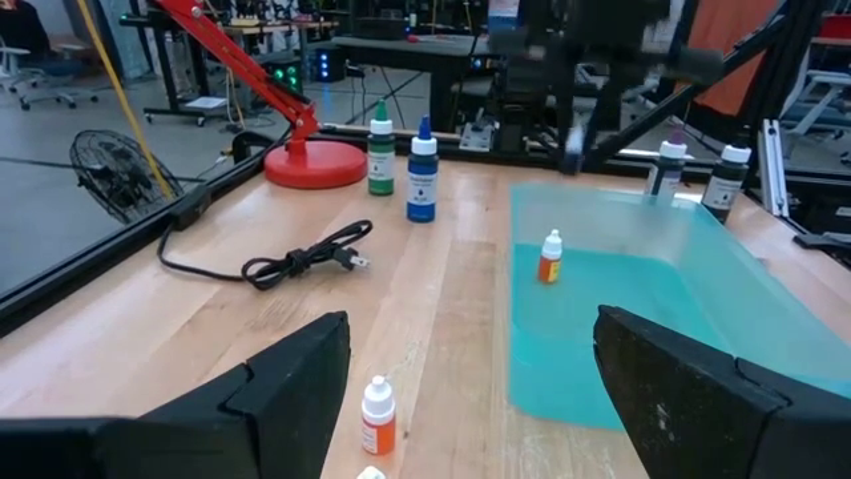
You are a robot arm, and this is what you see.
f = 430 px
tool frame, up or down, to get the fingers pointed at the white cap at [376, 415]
Down
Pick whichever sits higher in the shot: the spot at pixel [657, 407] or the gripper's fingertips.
The gripper's fingertips
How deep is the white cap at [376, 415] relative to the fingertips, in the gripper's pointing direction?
3.8 in
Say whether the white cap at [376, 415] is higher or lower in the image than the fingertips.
Lower
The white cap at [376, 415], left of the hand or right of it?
Left
